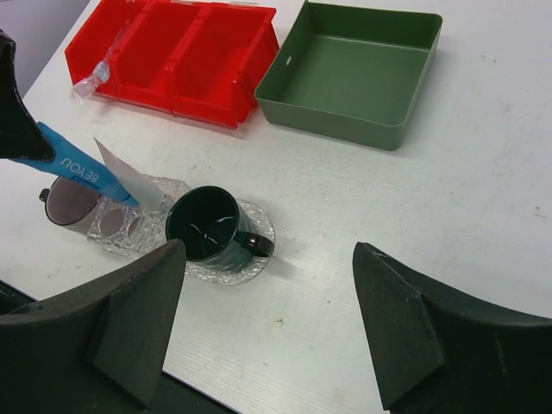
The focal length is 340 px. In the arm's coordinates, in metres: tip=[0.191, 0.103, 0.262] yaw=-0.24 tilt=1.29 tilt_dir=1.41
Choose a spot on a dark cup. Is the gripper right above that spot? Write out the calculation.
Dark cup: pixel (208, 219)
Going straight down, the gripper lands at: (333, 311)
Gap right in the image ~ -0.149 m
Gap up in the image ~ 0.115 m
Image right, in the arm's axes = (cos(yaw), sin(yaw)) = (cos(-0.24), sin(-0.24)) = (0.971, -0.238)
Image up, in the arm's axes = (-sin(yaw), cos(yaw)) = (0.238, 0.971)
Move = gap right * image right + gap up * image up = -0.149 * (0.971, -0.238) + 0.115 * (0.238, 0.971) = (-0.117, 0.147) m
Target = tip + move = (0.191, 0.103) + (-0.117, 0.147) = (0.074, 0.250) m
Length of the move = sqrt((-0.117)**2 + 0.147**2) = 0.188 m
Lined up (within 0.02 m)? 0.188 >= 0.02, so no
